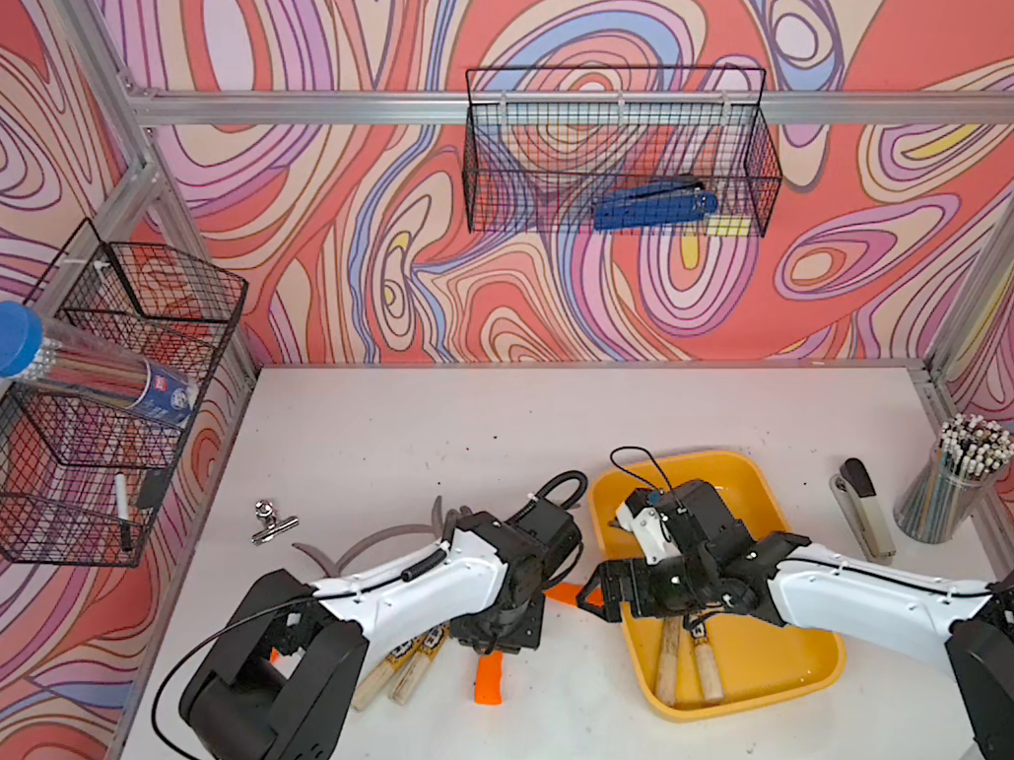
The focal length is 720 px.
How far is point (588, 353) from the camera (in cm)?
125.9
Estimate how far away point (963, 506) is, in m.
0.962
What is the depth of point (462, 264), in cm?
112.3
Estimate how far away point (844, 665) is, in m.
0.839
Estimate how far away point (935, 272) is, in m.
1.135
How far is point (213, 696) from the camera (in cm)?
47.9
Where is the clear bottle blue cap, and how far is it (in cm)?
(10, 341), 63.4 cm
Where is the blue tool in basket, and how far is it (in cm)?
(690, 198), 88.1 cm
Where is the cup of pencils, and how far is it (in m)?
(970, 450), 0.882 m
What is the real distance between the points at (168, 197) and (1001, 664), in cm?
107.4
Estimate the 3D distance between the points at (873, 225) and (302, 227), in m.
0.845
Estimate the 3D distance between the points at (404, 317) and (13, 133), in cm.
55.7
